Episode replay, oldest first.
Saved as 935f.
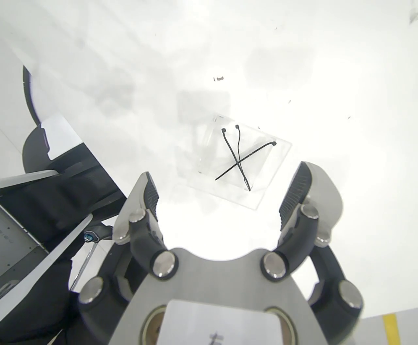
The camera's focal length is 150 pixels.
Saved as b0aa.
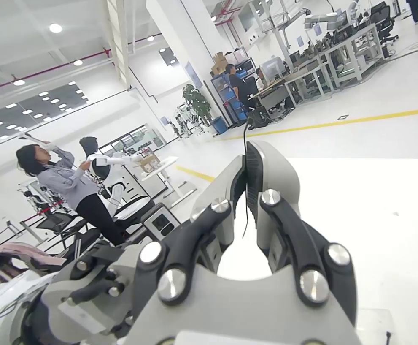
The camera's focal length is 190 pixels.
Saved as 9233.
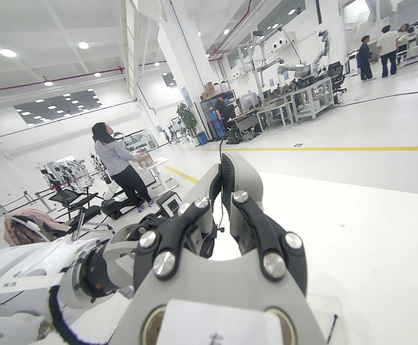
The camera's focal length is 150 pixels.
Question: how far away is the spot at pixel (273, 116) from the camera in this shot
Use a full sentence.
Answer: The depth of the spot at pixel (273, 116) is 433.7 cm.

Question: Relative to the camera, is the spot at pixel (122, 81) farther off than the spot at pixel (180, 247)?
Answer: yep

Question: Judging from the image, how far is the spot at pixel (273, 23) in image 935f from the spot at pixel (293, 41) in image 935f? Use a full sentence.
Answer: Taking depth into account, the spot at pixel (273, 23) in image 935f and the spot at pixel (293, 41) in image 935f are 2.8 cm apart.

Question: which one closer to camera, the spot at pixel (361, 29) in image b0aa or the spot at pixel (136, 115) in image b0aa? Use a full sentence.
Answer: The spot at pixel (361, 29) in image b0aa and the spot at pixel (136, 115) in image b0aa differ in depth, and the closer of them is the spot at pixel (361, 29) in image b0aa.

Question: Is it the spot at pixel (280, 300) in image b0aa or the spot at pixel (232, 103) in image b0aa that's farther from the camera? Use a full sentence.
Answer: Of the pair the spot at pixel (280, 300) in image b0aa and the spot at pixel (232, 103) in image b0aa, the one farther out is the spot at pixel (232, 103) in image b0aa.

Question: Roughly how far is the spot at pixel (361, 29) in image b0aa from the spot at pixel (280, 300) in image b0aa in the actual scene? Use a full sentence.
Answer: The 3D distance between the spot at pixel (361, 29) in image b0aa and the spot at pixel (280, 300) in image b0aa comes to 489.0 cm.

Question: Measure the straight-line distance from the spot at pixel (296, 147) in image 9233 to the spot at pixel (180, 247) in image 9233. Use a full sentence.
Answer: As the crow flies, the spot at pixel (296, 147) in image 9233 to the spot at pixel (180, 247) in image 9233 is 291.2 cm.

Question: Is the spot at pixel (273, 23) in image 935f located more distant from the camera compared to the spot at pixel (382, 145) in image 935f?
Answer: nope

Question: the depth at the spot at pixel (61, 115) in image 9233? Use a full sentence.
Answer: The spot at pixel (61, 115) in image 9233 is at a depth of 553.9 cm.

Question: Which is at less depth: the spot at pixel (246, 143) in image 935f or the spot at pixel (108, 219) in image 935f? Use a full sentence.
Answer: Comparing how far the spot at pixel (246, 143) in image 935f and the spot at pixel (108, 219) in image 935f are from the camera, the nearer is the spot at pixel (246, 143) in image 935f.

